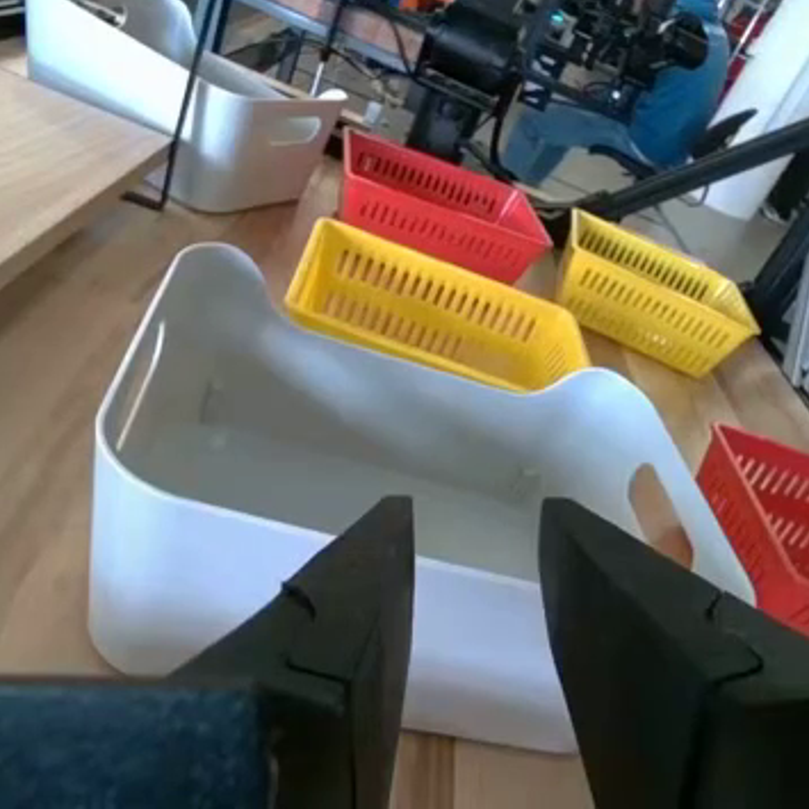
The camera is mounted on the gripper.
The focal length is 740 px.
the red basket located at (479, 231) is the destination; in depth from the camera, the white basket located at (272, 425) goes farther
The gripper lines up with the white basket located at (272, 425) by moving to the left.
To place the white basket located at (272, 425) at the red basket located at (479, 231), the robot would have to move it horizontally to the right in the image.
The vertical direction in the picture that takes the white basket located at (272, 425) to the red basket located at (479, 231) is up.
